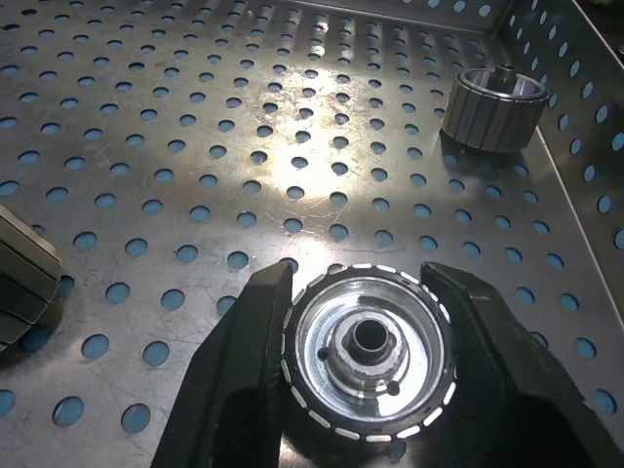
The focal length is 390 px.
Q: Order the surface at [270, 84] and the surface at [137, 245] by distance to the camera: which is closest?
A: the surface at [137, 245]
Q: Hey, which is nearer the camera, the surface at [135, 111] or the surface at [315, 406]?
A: the surface at [315, 406]
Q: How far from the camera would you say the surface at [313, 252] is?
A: about 12 cm
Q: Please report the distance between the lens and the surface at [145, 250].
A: about 11 cm
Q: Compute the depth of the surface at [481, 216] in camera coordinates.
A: about 14 cm
